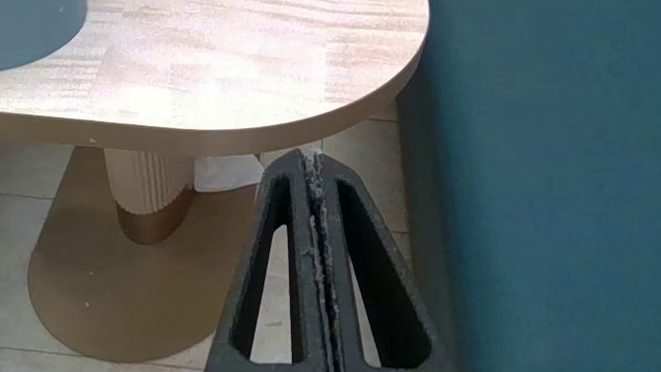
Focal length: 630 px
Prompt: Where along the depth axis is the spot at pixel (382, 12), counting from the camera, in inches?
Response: The depth is 15.5 in.

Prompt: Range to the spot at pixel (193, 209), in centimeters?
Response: Depth: 121.2 cm.

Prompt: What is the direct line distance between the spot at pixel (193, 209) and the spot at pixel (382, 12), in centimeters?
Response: approx 88.4 cm

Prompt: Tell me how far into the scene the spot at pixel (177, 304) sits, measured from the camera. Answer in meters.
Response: 1.071 m.

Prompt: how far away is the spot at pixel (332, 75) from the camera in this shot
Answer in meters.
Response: Around 0.354 m.

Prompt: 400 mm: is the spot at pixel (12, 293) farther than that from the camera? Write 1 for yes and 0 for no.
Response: 1

